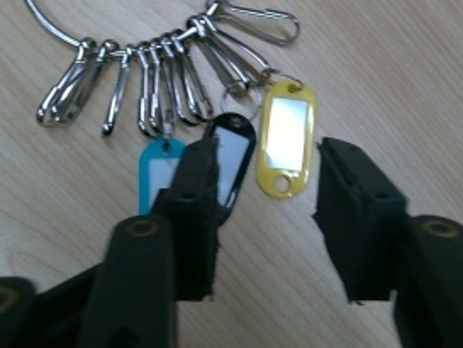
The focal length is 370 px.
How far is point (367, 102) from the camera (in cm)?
15.5
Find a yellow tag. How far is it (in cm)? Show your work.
Position in the image: (290, 101)
Edges: (281, 198), (290, 81)
Size in pixels = √((290 − 281)² + (198 − 81)²) = 117 px
Physical size ≈ 4.7 cm
Distance = focal length × physical size / size in pixels = 370 × 4.7 / 117 = 14.9 cm
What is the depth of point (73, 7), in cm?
14.9
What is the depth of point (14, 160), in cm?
14.3
